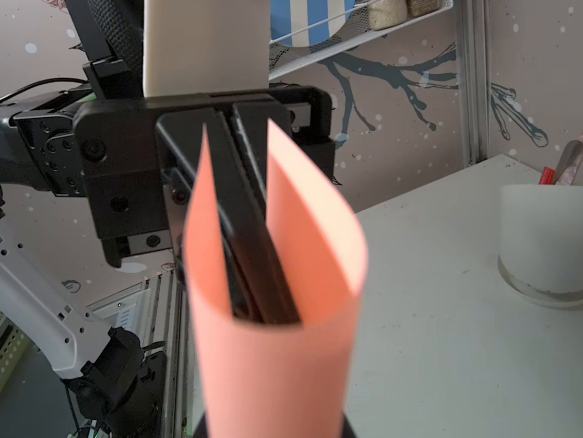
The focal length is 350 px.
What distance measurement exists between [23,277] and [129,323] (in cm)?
34.0

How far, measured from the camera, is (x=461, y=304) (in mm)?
527

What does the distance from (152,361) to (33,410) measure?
0.725 ft

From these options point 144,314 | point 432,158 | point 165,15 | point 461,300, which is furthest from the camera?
point 432,158

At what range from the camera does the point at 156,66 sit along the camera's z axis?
0.125m

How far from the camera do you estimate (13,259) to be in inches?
14.93

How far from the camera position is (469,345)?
18.81 inches

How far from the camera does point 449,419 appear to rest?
16.55 inches

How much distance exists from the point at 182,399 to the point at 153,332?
6.35 inches

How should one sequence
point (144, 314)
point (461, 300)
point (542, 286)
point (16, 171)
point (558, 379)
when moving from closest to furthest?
1. point (16, 171)
2. point (558, 379)
3. point (542, 286)
4. point (461, 300)
5. point (144, 314)

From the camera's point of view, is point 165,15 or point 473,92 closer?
point 165,15

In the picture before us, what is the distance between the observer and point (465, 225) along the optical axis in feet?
2.115

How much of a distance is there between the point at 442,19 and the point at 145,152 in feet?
2.468

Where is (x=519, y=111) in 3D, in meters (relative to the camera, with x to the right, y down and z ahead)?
(0.437, -0.197, 0.699)

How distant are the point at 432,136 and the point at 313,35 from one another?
1.246 ft

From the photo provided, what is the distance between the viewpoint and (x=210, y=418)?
68 mm

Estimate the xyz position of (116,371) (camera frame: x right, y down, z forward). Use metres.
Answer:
(-0.230, 0.184, 0.459)

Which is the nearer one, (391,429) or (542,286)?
(391,429)

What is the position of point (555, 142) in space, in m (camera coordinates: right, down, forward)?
(0.469, -0.131, 0.654)

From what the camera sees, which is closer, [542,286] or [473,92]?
[542,286]

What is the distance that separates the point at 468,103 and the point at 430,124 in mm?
86

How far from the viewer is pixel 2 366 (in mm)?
654

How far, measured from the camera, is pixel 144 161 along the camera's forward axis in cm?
12.5
